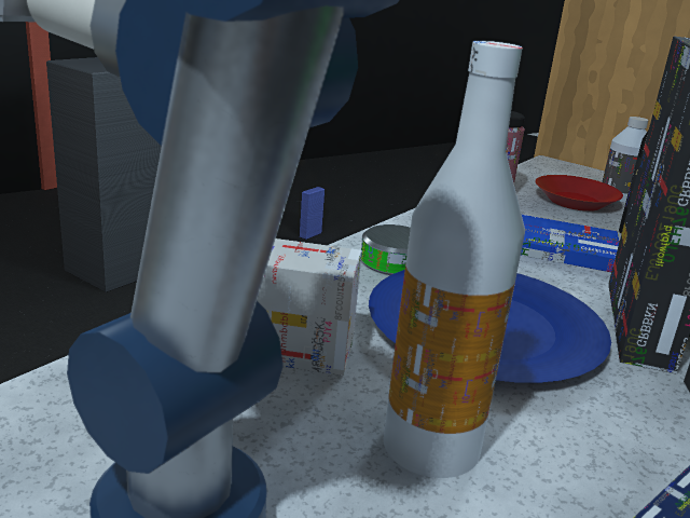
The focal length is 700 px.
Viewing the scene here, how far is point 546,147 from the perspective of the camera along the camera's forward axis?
1396 mm

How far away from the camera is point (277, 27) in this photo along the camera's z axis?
0.862 ft

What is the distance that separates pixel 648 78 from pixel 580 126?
0.492ft

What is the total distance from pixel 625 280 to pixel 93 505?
22.07 inches

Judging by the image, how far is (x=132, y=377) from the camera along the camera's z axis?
1.140 feet

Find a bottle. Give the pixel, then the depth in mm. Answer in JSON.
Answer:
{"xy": [458, 284], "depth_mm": 446}

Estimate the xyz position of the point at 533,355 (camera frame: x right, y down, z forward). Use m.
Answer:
(0.182, 0.093, 0.671)

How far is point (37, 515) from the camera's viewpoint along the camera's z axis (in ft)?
1.471

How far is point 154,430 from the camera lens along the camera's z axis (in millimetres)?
349

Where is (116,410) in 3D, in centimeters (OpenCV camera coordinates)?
(-11.8, 7.9, 36.5)

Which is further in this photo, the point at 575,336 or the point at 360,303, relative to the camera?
the point at 360,303

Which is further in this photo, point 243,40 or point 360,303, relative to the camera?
point 360,303

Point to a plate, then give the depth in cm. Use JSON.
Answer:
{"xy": [578, 191], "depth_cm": 117.6}

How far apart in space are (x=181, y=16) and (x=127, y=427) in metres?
0.205

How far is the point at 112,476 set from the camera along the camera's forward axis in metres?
0.436

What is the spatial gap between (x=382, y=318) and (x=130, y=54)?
42.1 centimetres

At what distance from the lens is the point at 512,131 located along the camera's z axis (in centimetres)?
105.6

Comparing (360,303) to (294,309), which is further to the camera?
(360,303)

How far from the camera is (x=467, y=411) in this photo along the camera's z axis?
19.20 inches
